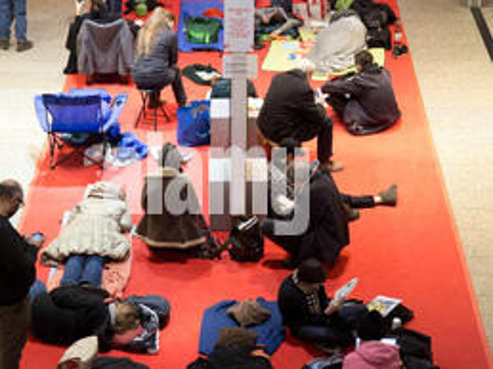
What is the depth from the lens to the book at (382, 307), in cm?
911.7
